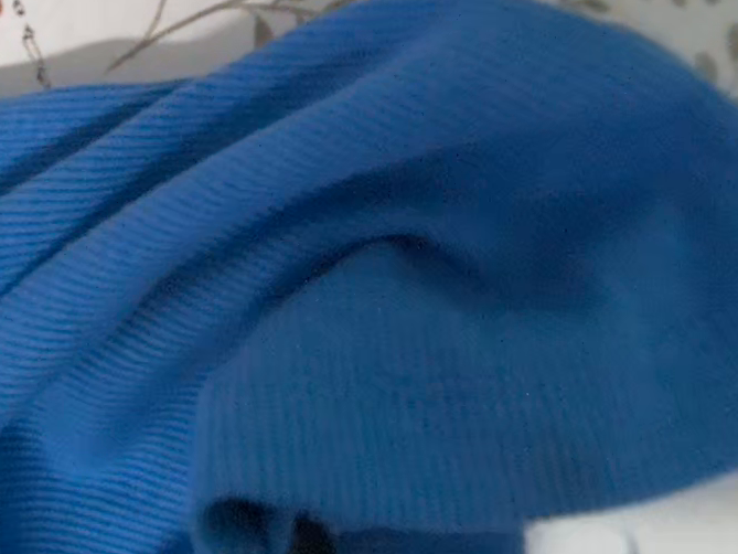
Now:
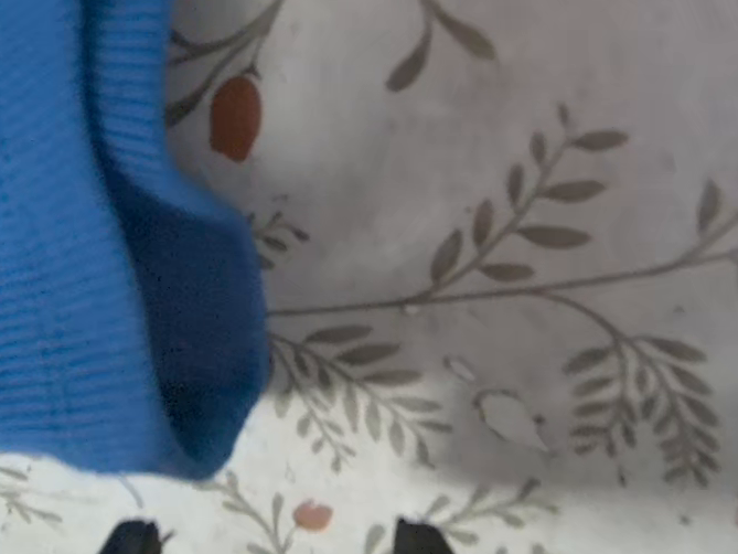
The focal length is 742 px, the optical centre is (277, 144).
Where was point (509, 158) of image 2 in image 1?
out of view
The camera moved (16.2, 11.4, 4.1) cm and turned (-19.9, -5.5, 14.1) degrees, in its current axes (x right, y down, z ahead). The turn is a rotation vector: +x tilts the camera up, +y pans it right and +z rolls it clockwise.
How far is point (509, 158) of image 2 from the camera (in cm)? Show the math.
Same point in image 1: out of view, so can't triangulate
Depth ≈ 8.9 cm
